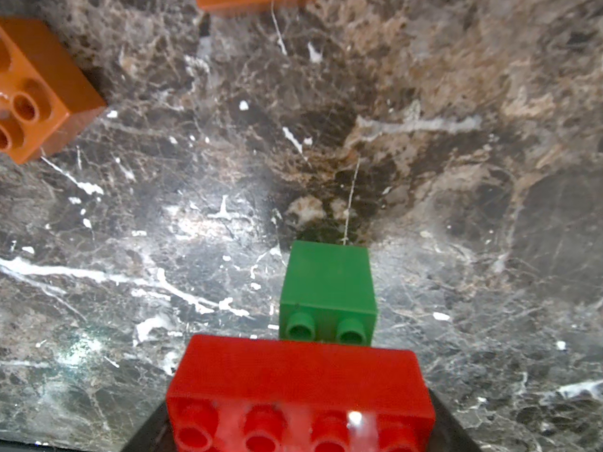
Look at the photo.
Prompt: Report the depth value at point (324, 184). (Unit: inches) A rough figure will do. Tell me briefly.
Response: Relative to the camera, point (324, 184) sits at a depth of 5 in.

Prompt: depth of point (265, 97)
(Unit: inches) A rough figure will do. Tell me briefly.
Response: From the viewpoint of this photo, point (265, 97) is 4 in away.

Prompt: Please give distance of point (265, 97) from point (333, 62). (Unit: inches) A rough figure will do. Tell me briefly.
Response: The actual distance between point (265, 97) and point (333, 62) is close to 1 in.

